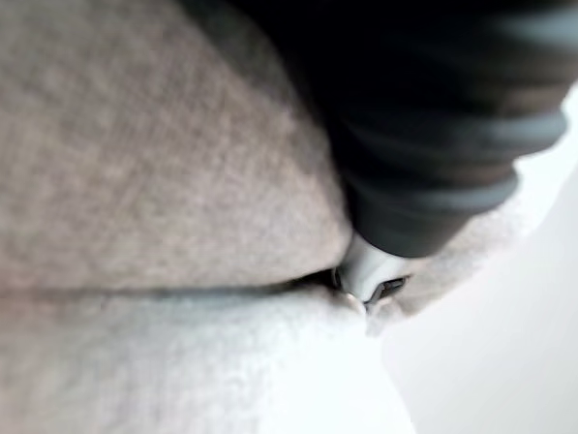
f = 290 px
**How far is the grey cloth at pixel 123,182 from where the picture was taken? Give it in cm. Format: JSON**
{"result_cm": 5.1}

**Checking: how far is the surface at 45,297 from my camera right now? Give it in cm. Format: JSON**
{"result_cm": 5.7}

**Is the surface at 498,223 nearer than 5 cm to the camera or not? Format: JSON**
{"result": false}

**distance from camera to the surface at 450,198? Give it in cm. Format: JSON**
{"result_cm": 6.1}

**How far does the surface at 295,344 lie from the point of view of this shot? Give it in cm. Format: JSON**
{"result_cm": 7.4}

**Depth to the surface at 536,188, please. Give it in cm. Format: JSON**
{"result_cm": 8.3}

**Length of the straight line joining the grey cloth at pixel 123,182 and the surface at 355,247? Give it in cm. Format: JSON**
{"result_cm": 5.9}

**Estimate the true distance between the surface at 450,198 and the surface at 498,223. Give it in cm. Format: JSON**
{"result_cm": 3.8}

